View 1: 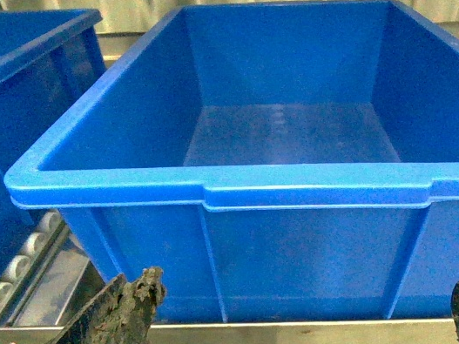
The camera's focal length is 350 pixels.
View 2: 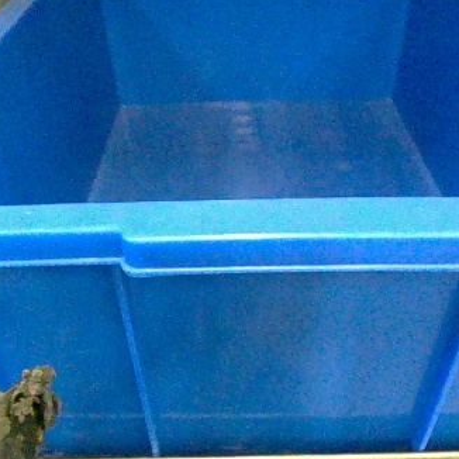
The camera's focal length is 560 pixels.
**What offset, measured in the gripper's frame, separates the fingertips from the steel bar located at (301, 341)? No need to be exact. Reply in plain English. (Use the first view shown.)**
Should be 14mm to the right, 167mm down and 116mm forward.

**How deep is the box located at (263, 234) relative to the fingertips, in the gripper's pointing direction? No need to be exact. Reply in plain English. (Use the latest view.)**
Something like 80mm.

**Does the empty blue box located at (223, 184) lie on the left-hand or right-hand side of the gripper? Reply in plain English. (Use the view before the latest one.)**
Easy: left.

